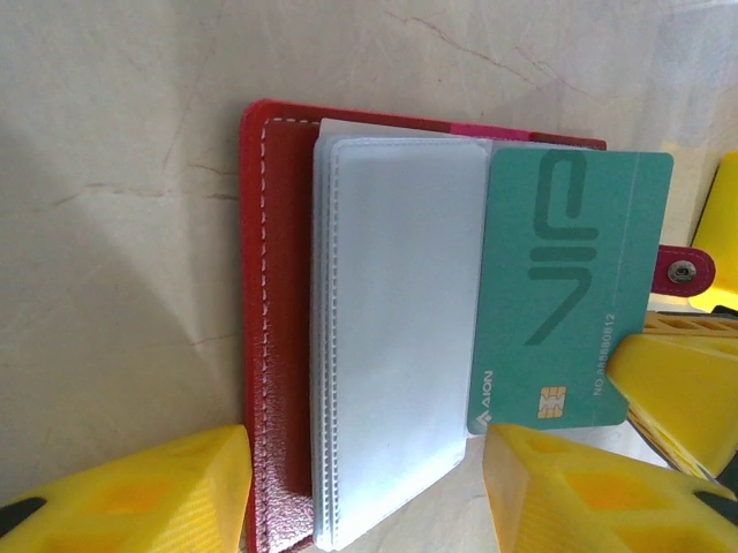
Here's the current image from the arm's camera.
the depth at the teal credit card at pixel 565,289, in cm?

13cm

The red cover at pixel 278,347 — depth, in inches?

4in

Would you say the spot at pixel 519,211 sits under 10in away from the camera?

yes

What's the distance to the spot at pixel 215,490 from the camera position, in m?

0.07m

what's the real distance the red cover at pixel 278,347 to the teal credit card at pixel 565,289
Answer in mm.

86mm

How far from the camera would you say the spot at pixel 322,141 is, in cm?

8cm

